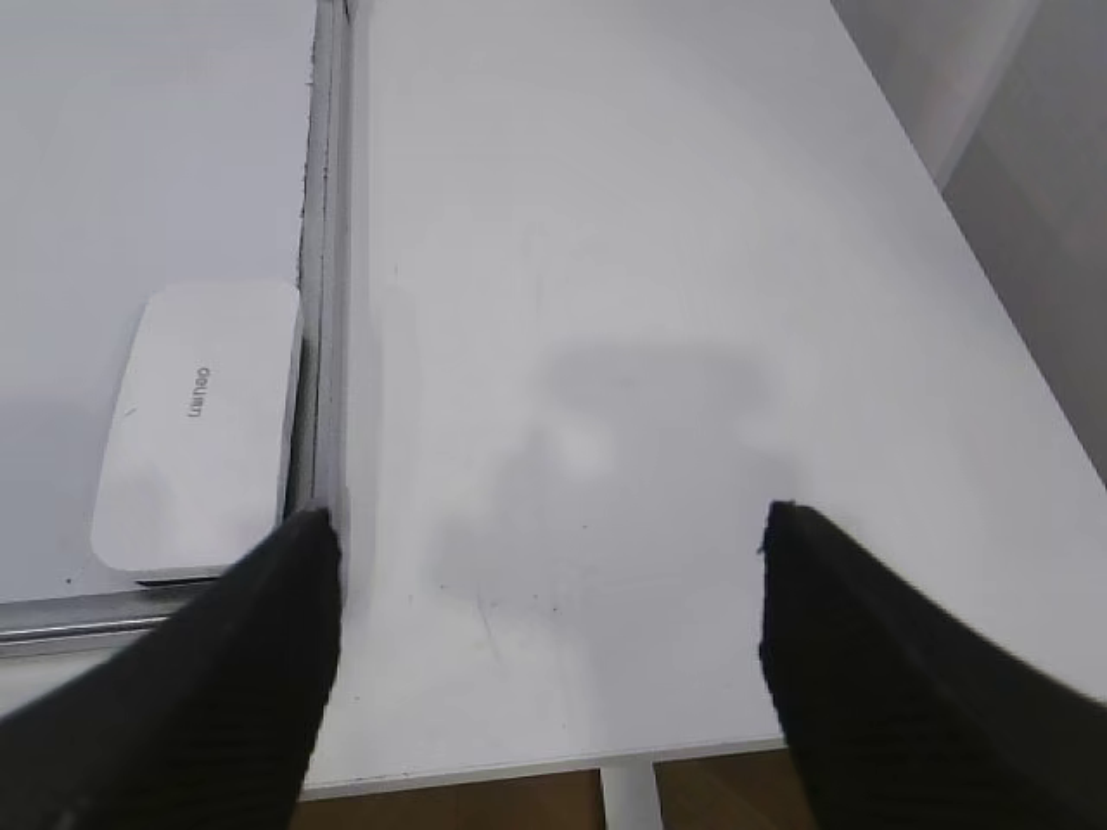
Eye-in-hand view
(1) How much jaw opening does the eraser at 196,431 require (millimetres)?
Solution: 64 millimetres
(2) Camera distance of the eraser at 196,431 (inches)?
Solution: 12.2 inches
